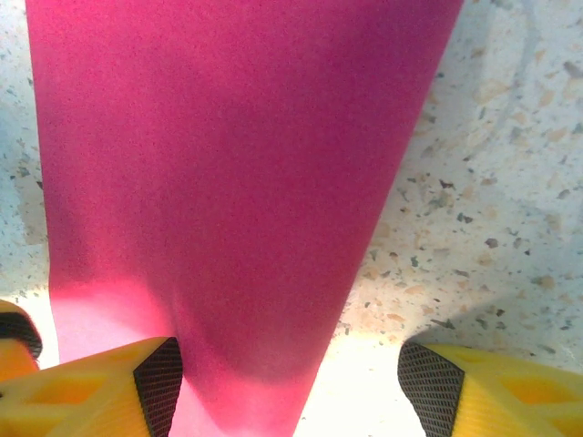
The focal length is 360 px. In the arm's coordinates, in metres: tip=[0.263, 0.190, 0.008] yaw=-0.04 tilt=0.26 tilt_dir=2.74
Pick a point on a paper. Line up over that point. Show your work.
Paper: at (228, 164)
Going straight down, the gripper lands at: (299, 351)
Gap right in the picture ≈ -0.016 m
Gap up in the picture ≈ 0.049 m
Picture right, in the arm's axes = (cos(yaw), sin(yaw)) = (cos(-0.04), sin(-0.04)) = (0.999, -0.040)
Picture up, in the arm's axes = (-sin(yaw), cos(yaw)) = (0.040, 0.999)
Move = gap right · picture right + gap up · picture up = -0.016 · (0.999, -0.040) + 0.049 · (0.040, 0.999) = (-0.014, 0.050) m
Goal = tip + move = (0.263, 0.190) + (-0.014, 0.050) = (0.249, 0.240) m
Distance to move = √((-0.014)² + 0.050²) = 0.052 m
Lined up already (within 0.02 m)? 0.052 ≥ 0.02, so no
